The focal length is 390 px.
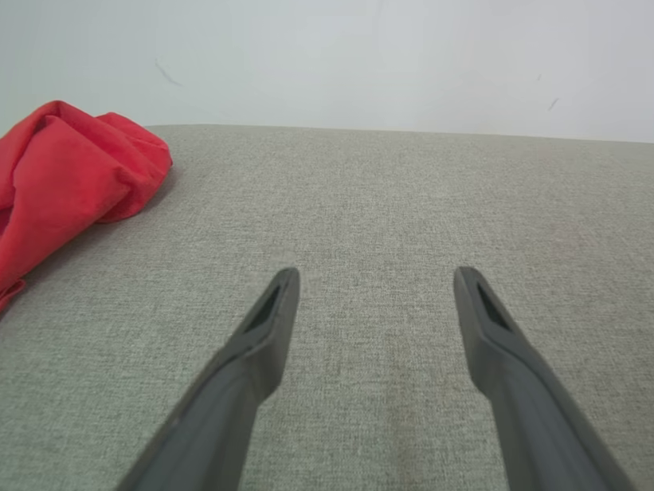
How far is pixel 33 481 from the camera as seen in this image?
0.478ft

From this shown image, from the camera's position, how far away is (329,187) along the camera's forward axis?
0.962 feet

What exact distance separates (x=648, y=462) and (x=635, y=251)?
13.9 cm

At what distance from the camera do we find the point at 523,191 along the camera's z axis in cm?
28.1

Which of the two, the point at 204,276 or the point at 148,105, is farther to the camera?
the point at 148,105

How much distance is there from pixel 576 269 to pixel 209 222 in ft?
0.752

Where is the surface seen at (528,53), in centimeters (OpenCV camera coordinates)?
(27.9, -26.8, 51.5)

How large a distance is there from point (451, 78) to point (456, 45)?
0.042 m

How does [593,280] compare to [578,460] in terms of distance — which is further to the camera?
[593,280]

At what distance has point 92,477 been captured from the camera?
146mm

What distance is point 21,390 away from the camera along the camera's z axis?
17.3 centimetres

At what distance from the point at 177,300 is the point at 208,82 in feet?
1.515

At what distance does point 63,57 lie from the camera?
0.575 m

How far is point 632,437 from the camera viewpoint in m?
0.139

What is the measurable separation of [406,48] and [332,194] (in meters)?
0.353

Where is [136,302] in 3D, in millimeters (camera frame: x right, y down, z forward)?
(-98, 30, 208)

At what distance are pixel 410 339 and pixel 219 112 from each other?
1.712ft

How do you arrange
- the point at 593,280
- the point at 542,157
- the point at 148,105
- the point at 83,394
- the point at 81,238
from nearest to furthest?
the point at 83,394 → the point at 593,280 → the point at 81,238 → the point at 542,157 → the point at 148,105

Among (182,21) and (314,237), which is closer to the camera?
(314,237)

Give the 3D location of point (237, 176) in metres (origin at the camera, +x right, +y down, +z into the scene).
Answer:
(-0.069, -0.054, 0.314)

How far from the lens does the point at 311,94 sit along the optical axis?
0.573m

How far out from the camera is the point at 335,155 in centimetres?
34.4

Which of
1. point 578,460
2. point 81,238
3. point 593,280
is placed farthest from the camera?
point 81,238
